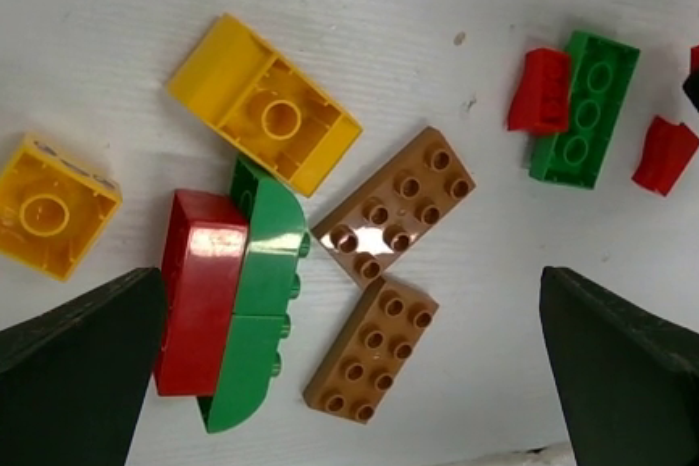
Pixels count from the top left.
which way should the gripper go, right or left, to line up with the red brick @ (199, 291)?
left

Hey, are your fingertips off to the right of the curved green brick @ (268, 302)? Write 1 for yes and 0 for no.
1

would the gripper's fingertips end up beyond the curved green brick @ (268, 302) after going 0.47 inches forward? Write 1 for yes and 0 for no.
0

